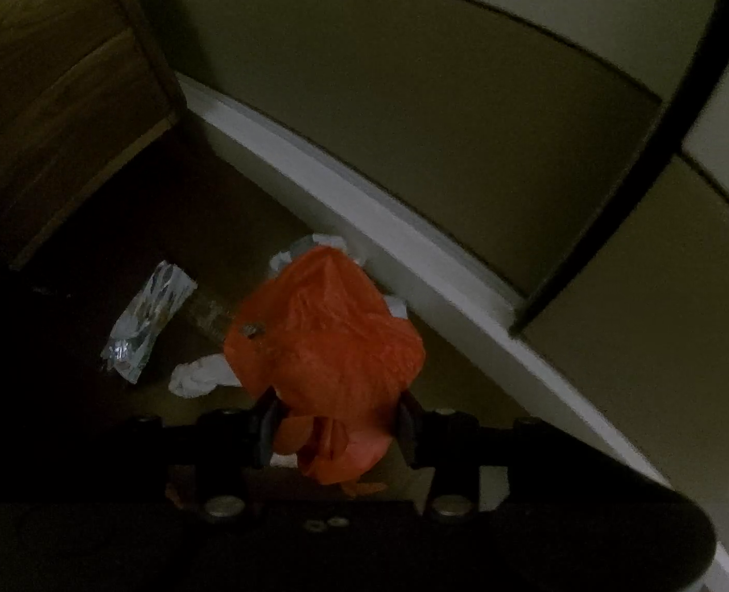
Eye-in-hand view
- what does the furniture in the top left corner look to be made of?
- wood, or a wood-look finish
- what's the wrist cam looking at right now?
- A dim corner of floor with a bunched orange item between the gripper's jaws, some crumpled litter around it, a white baseboard and part of a wooden furniture piece.
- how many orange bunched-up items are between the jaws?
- just one
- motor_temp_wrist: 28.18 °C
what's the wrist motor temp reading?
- The wrist motor is at 28.18 °C.
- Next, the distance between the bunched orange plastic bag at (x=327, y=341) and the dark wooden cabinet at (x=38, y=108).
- 19.0 in
